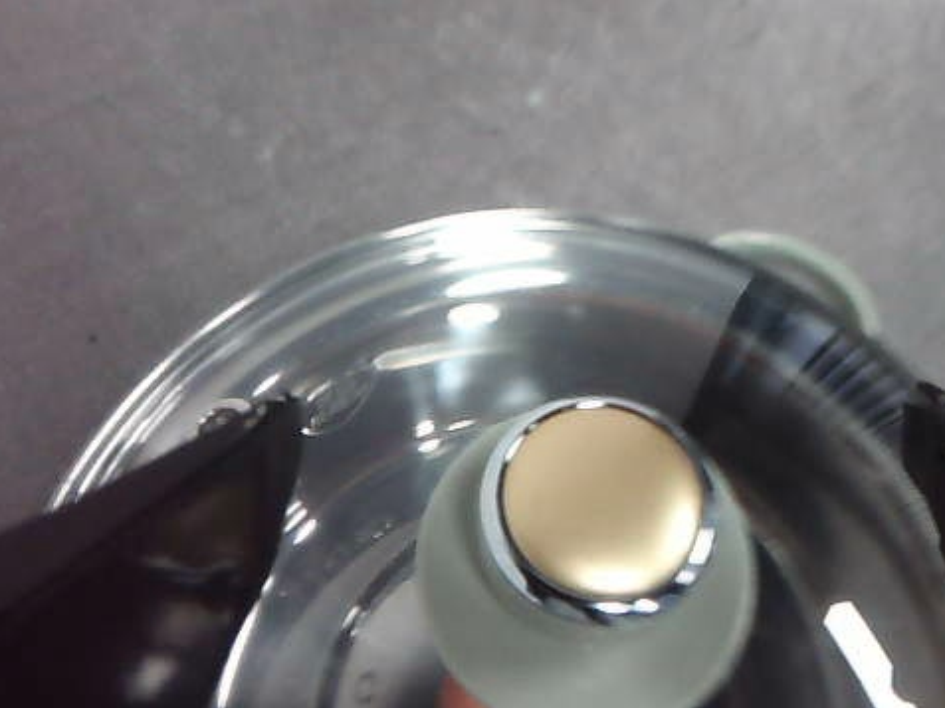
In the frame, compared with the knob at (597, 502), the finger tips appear higher.
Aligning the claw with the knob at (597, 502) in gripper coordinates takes 0.1 in to the left and 1.5 in down.
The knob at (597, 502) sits 1.9 in from the gripper's fingertips.
